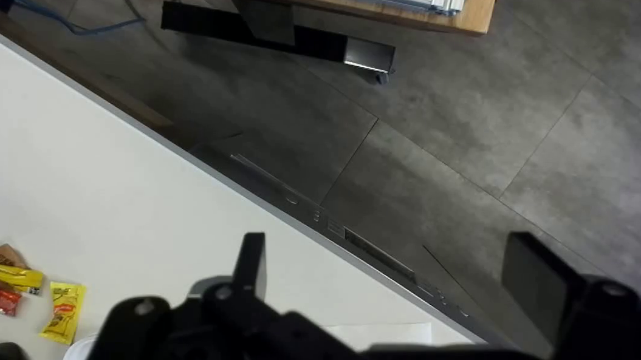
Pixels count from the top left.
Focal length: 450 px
Distance of the single yellow packet at pixel (x=62, y=313) from camera < 30 centimetres? (yes/no) Answer: no
depth from camera for the surface at (x=356, y=78)
Answer in a sentence. Answer: The distance between the lens and the surface at (x=356, y=78) is 134.7 centimetres.
What distance is there between the surface at (x=344, y=307) and the single yellow packet at pixel (x=62, y=313)? Answer in a sentence. Answer: Measured in 3D, the distance from the surface at (x=344, y=307) to the single yellow packet at pixel (x=62, y=313) is 33.8 centimetres.
What's the camera's distance to the surface at (x=344, y=307)? Answer in a sentence. Answer: Measured from the camera, the surface at (x=344, y=307) is 53.7 centimetres away.
Order the surface at (x=95, y=122) and the surface at (x=517, y=122) by distance to the camera: which is closest? Answer in a sentence. Answer: Measured from the camera, the closer of the surface at (x=95, y=122) and the surface at (x=517, y=122) is the surface at (x=95, y=122).
How far is the surface at (x=364, y=305) to the surface at (x=95, y=122)? Answer in a sentence. Answer: Going straight from the surface at (x=364, y=305) to the surface at (x=95, y=122) covers 37.8 centimetres.
the camera and the surface at (x=19, y=348) less than 110 centimetres apart? (yes/no) Answer: yes
